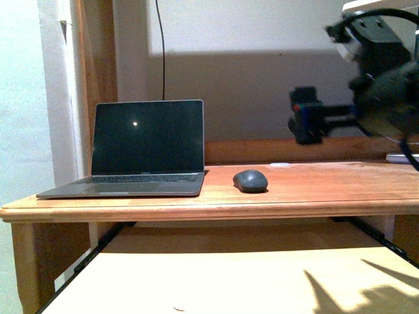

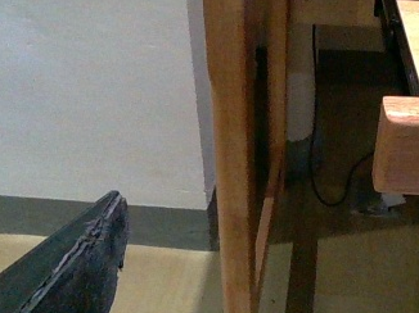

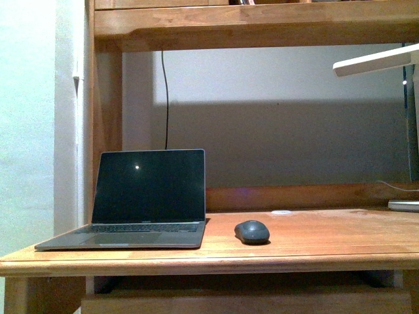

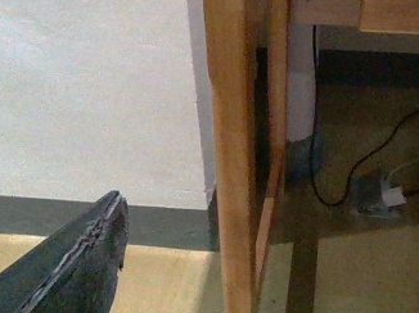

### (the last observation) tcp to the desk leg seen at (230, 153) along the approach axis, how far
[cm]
Roughly 35.5 centimetres.

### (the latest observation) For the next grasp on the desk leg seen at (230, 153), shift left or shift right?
Left.

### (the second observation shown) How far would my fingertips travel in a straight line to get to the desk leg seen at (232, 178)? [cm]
Roughly 44.8 centimetres.

